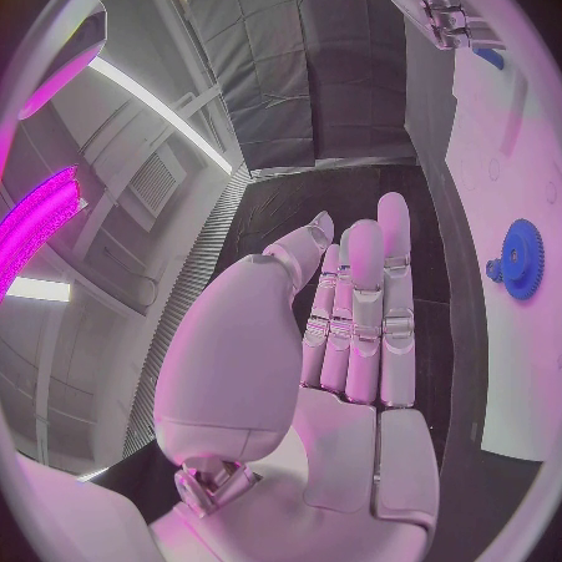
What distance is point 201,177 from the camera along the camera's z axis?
1932 mm

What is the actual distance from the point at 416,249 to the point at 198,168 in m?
2.45

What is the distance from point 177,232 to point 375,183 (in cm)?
174.0

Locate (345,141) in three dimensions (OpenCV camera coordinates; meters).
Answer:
(0.429, -0.761, 0.948)

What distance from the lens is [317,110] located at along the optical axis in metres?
0.85

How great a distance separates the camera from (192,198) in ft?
5.69

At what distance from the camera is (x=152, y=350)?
970 mm

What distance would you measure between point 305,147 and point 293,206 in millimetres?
399

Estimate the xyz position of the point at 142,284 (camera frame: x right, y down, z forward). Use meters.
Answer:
(-1.344, 0.015, 1.324)

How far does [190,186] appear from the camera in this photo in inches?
73.14

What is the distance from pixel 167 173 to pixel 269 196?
131.2cm

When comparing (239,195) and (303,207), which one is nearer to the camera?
(303,207)

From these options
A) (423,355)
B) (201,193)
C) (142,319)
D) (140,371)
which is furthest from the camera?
(201,193)

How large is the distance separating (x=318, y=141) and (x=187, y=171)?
65.59 inches

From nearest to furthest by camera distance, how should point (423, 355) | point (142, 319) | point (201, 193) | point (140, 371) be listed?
1. point (423, 355)
2. point (140, 371)
3. point (142, 319)
4. point (201, 193)

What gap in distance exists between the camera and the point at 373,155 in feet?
3.07

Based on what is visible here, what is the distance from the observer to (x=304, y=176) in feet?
3.80

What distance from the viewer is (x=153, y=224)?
149.8 centimetres

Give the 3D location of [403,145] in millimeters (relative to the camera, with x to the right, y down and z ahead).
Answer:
(780, -718, 790)

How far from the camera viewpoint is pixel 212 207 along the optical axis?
4.958ft

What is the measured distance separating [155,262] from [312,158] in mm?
1594

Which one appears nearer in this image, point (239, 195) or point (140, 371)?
point (140, 371)
